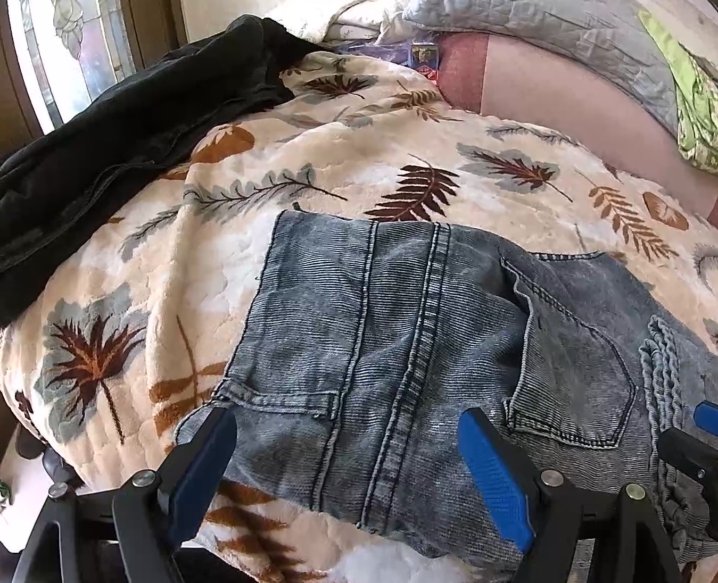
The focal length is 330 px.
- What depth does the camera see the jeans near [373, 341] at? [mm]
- 153 millimeters from the camera.
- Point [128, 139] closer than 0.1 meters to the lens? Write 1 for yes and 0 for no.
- 0
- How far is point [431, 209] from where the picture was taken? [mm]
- 284 millimeters.
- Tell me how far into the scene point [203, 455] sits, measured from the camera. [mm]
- 72 millimeters, roughly.
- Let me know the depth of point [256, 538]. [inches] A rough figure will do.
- 5 inches.
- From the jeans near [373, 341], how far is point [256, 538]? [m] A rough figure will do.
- ~0.12 meters
